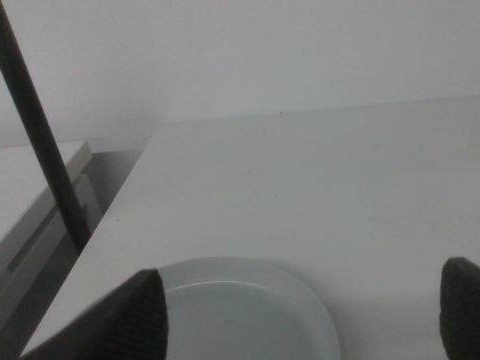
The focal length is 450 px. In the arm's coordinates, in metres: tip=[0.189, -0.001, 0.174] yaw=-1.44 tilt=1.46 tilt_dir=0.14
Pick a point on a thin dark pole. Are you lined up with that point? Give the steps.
Thin dark pole: at (38, 130)
Going straight down, the gripper lands: below the image
Error right in the image ≈ -0.223 m
Error up in the image ≈ 0.270 m
Image right, in the arm's axes = (cos(yaw), sin(yaw)) = (cos(-1.44), sin(-1.44)) = (0.130, -0.991)
Image up, in the arm's axes = (-sin(yaw), cos(yaw)) = (0.991, 0.130)
Move = error right × image right + error up × image up = -0.223 × (0.130, -0.991) + 0.270 × (0.991, 0.130) = (0.239, 0.256) m
Goal = tip + move = (0.189, -0.001) + (0.239, 0.256) = (0.428, 0.255) m
Length of the move = √(0.239² + 0.256²) = 0.350 m
Lined up (within 0.02 m)? 0.350 ≥ 0.02, so no
